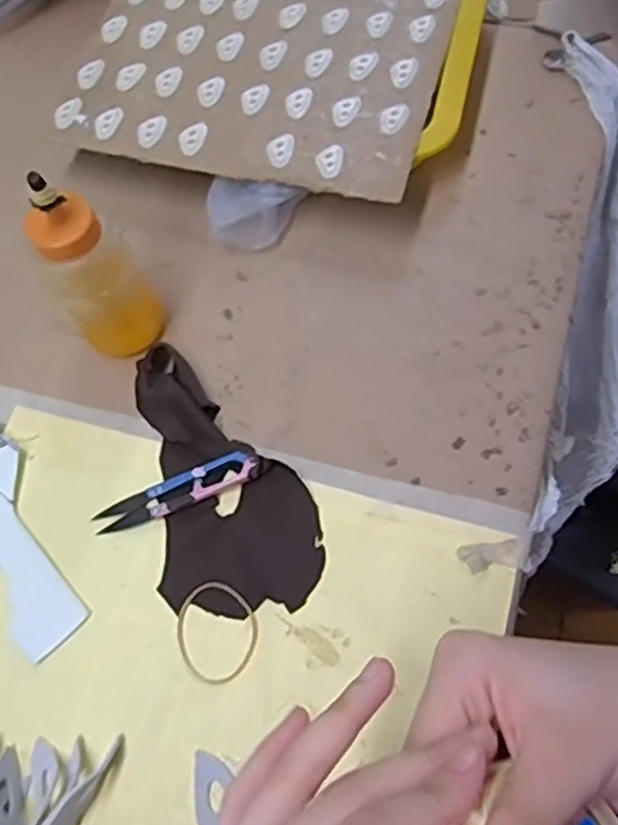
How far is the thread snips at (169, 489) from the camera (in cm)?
42.6
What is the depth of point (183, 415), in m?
0.42
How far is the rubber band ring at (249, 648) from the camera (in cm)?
40.0
